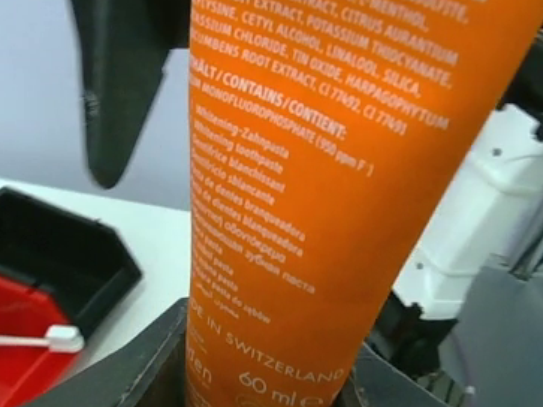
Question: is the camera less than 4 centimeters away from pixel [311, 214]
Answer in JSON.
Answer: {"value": false}

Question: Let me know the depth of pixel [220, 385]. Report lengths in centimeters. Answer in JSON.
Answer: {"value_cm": 9.7}

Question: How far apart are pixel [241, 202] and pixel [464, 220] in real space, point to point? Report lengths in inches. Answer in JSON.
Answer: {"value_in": 17.4}

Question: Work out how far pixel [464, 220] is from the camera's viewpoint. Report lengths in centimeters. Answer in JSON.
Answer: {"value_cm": 48.6}

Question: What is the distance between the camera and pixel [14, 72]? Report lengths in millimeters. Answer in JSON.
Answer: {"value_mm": 757}

